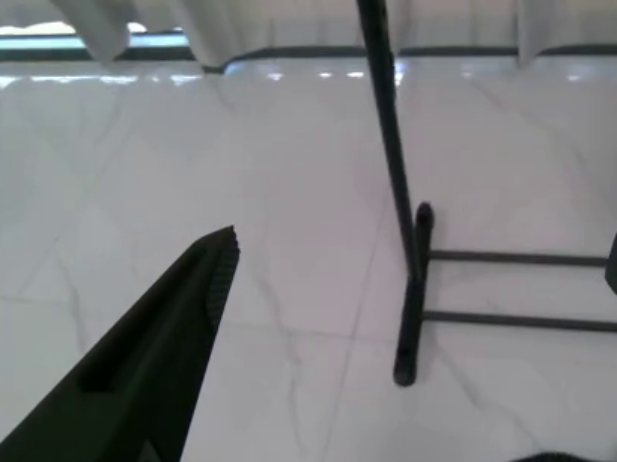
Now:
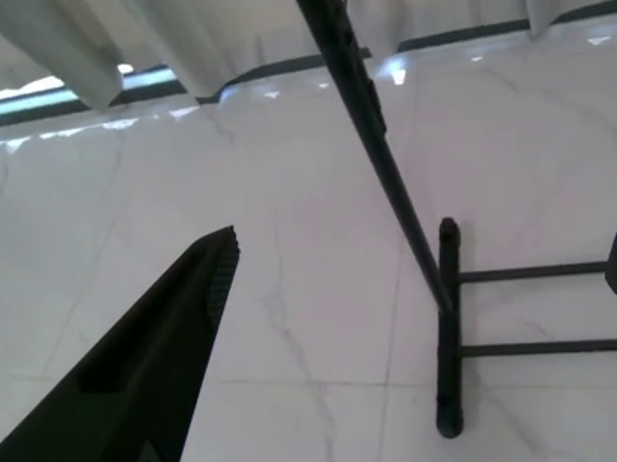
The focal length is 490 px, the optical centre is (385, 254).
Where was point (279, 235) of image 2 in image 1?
[268, 199]
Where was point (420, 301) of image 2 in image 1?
[391, 270]
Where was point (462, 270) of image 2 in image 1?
[432, 248]
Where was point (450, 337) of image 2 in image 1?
[416, 303]
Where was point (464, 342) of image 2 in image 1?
[426, 308]
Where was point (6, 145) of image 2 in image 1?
out of view
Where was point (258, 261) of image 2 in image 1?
[245, 219]
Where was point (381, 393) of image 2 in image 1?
[347, 344]
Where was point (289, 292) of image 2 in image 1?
[272, 250]
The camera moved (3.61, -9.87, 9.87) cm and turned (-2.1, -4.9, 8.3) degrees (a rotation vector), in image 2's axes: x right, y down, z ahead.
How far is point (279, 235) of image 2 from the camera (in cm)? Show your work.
Same point in image 1: (268, 199)
Lens distortion: small
Corrected for the turn = (268, 199) rotated by (2.1, 4.9, -8.3) degrees = (303, 196)
Shift in y = 196 - 235 = -39 px
Pixels from centre = 196 - 254 = -58 px
Depth = (focal length * move down - pixels from centre * move ahead) / shift = (490 * (-9.87) - (-58) * 9.87) / (-39) = (-4836.3 - (-572.46)) / (-39) = -4263.84 / (-39) = 109.3 cm
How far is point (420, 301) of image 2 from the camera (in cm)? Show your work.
Same point in image 1: (391, 270)
Lens distortion: small
Corrected for the turn = (391, 270) rotated by (2.1, 4.9, -8.3) degrees = (434, 248)
Shift in y = 248 - 301 = -53 px
Pixels from centre = 248 - 254 = -6 px
Depth = (focal length * move down - pixels from centre * move ahead) / shift = (490 * (-9.87) - (-6) * 9.87) / (-53) = (-4836.3 - (-59.22)) / (-53) = -4777.08 / (-53) = 90.1 cm
